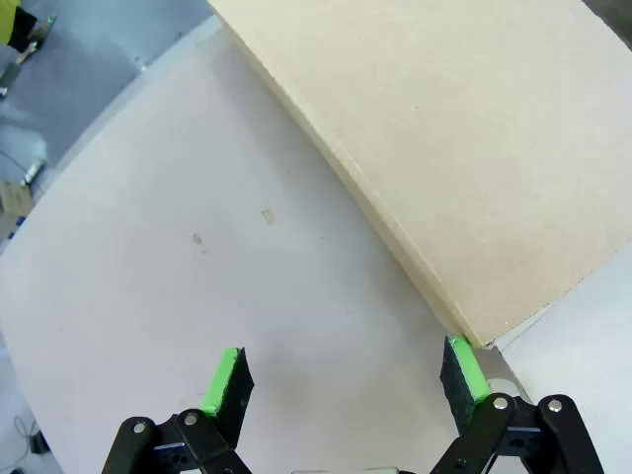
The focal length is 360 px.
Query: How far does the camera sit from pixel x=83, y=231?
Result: 0.288 m
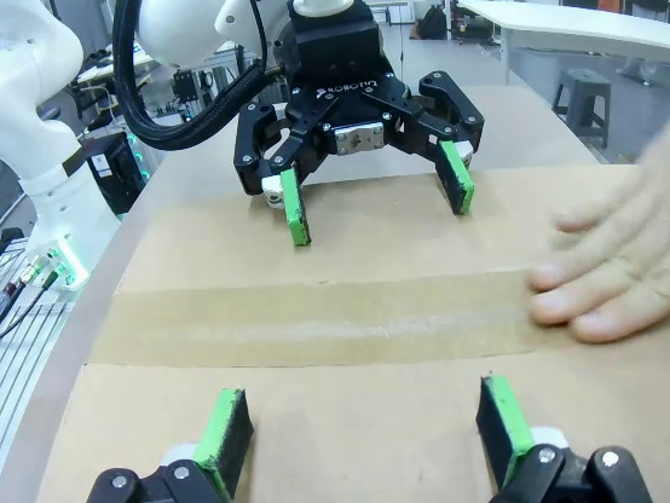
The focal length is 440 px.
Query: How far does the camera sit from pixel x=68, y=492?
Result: 0.126 m
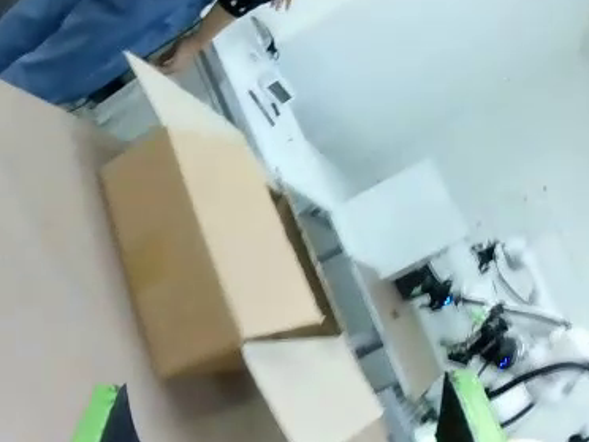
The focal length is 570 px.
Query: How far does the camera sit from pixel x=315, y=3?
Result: 2.218 m
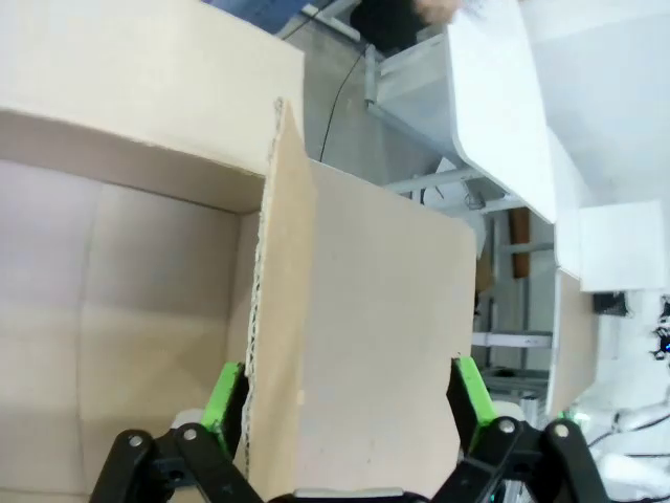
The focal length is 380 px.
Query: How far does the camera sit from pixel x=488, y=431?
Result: 0.089 m
